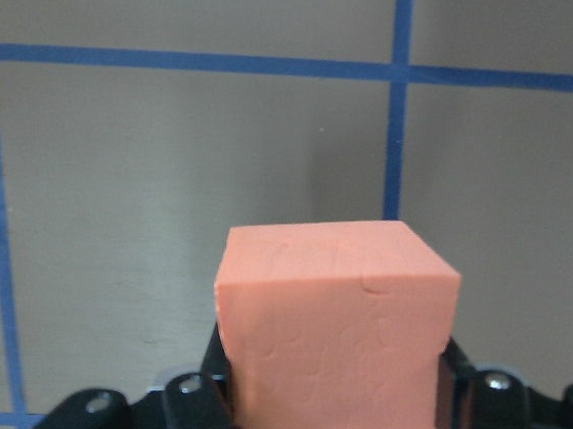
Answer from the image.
1. How far into the scene is the spot at x=194, y=127, counting from the camera? (Unit: centimeters) Roughly is fine. Don't use digits.
twenty-eight centimetres
2. Tell me the distance from the camera to the spot at x=239, y=305. (Unit: centimeters) Roughly is fine. Don't use digits.
twelve centimetres
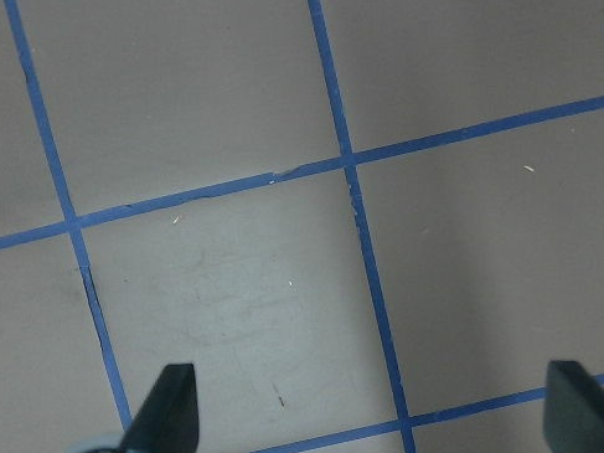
3. How far into the scene is the spot at x=589, y=406, counting from the camera? (Unit: centimeters) Roughly is fine. Don't use digits.
twelve centimetres
4. Tell me the distance from the camera to the spot at x=574, y=268. (Unit: centimeters) Roughly is fine. Don't use digits.
forty-nine centimetres
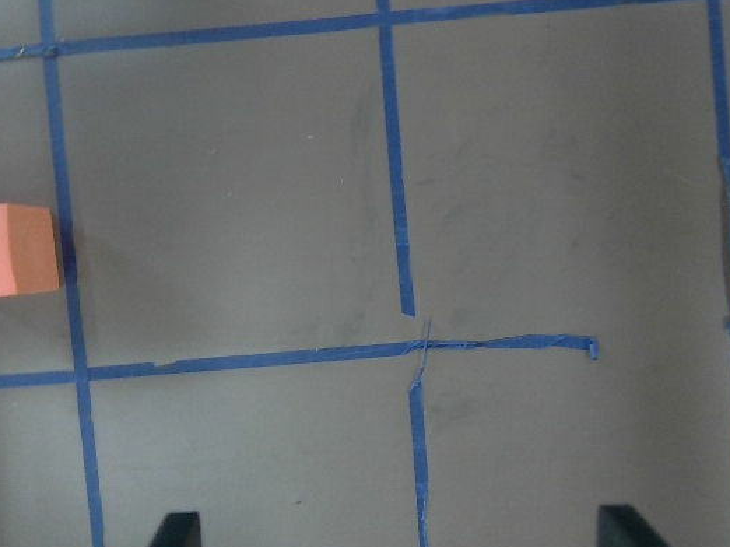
5. How far into the scene is the spot at x=309, y=174, counting from the camera? (Unit: centimeters) Roughly is fine. Don't use digits.
forty-seven centimetres
6. Tell me the distance from the camera to the spot at x=382, y=2. (Unit: centimeters) Roughly is fine. Don't use digits.
forty-seven centimetres
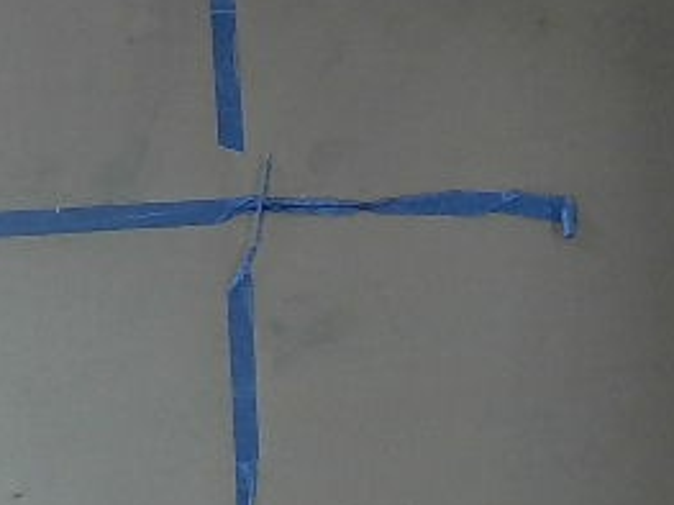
7. How far into the scene is the spot at x=670, y=101, counting from the camera? (Unit: centimeters) Roughly is fine. Don't use digits.
forty-eight centimetres
8. Tell me the distance from the camera to the spot at x=449, y=465. (Unit: centimeters) Roughly is fine. Don't use digits.
forty-eight centimetres
